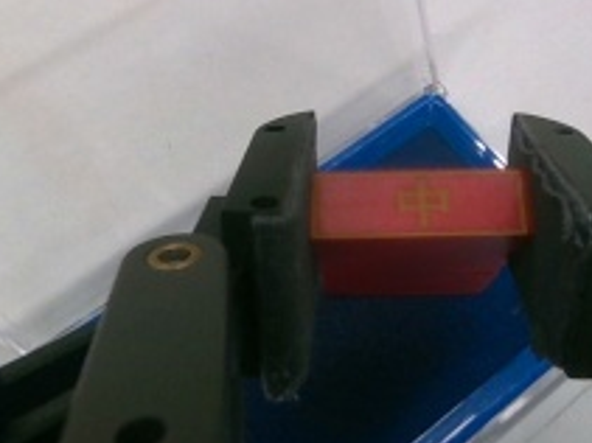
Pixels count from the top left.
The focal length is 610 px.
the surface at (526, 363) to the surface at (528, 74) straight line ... 4.0 inches
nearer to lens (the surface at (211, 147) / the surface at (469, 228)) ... The surface at (469, 228)
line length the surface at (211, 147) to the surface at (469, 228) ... 4.7 inches
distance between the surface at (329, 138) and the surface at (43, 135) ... 3.6 inches
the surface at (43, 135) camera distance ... 8.2 inches
